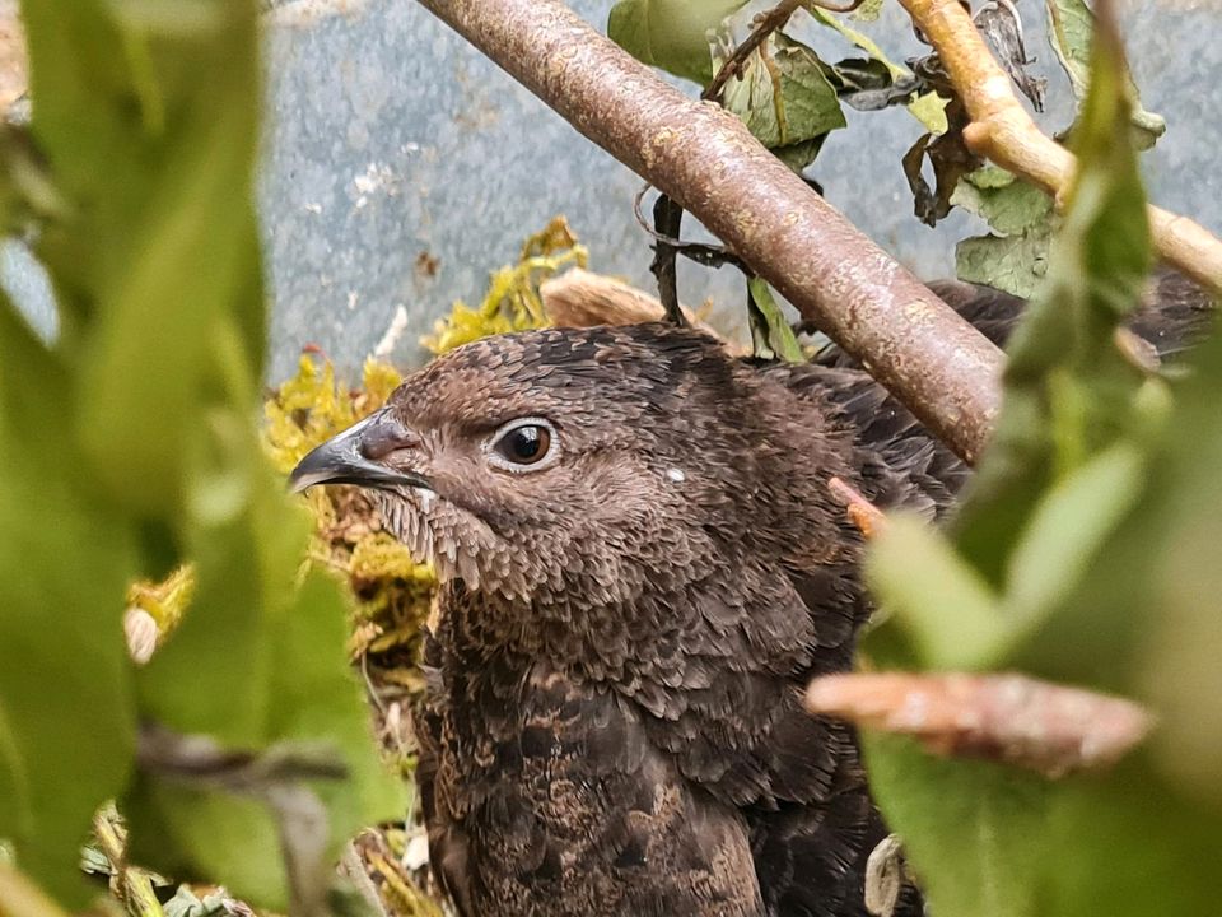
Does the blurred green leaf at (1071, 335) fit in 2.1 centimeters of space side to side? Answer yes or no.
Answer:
yes
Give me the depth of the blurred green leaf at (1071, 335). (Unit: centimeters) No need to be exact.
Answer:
I'd say 15 centimeters.
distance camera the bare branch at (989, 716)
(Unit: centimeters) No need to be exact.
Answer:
14 centimeters, roughly.
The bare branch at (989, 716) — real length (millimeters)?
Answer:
My estimate is 25 millimeters.
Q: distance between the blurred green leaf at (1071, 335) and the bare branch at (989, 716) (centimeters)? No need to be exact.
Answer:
My estimate is 3 centimeters.
